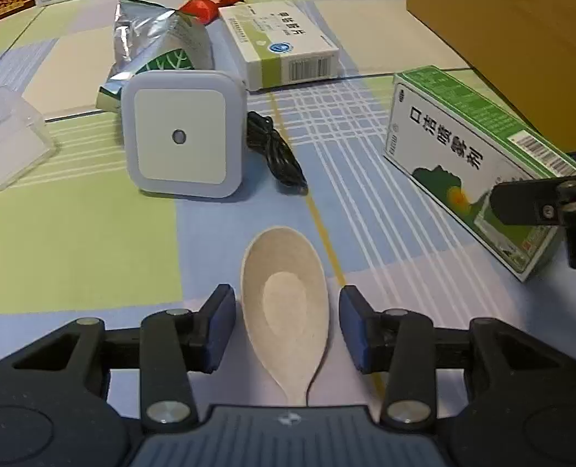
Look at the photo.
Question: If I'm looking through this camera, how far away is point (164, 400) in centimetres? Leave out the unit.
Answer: 6.6

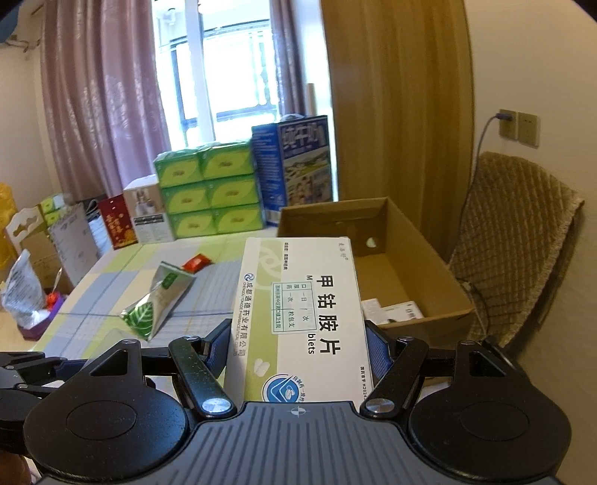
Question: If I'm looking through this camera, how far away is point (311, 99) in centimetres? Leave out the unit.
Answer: 100.5

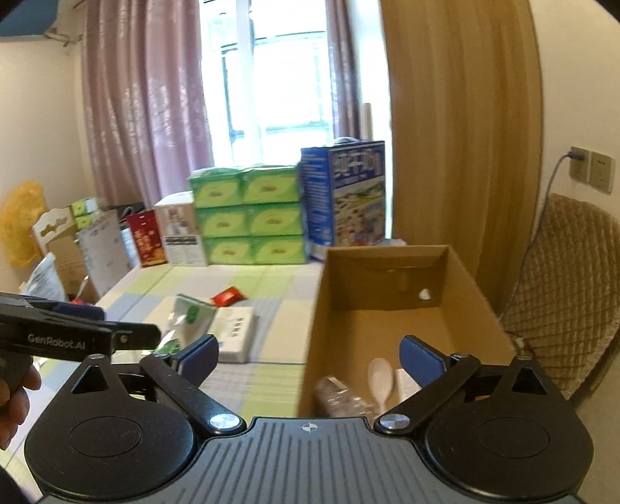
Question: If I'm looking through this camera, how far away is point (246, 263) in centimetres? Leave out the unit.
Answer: 73.9

